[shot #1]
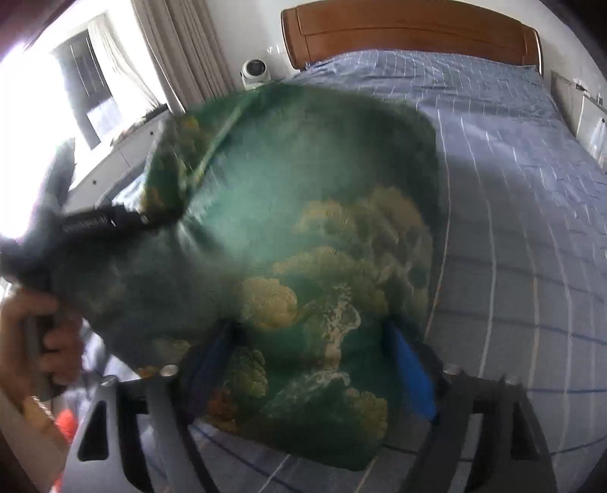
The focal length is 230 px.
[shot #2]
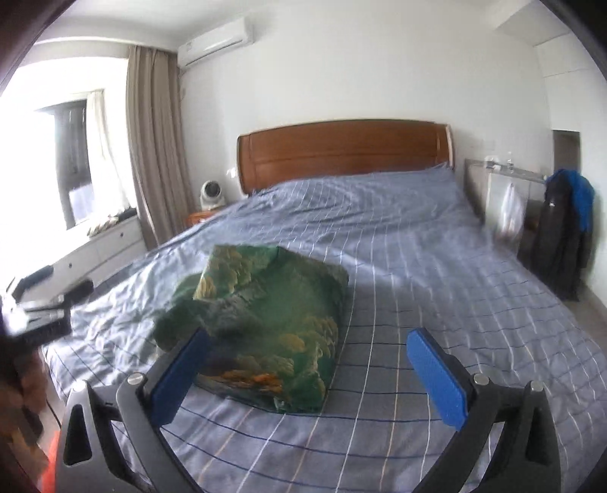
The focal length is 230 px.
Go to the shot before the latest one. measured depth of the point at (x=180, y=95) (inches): 54
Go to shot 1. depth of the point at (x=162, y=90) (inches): 51
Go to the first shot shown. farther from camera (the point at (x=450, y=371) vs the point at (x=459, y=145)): point at (x=459, y=145)
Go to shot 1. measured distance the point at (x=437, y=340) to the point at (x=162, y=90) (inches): 91
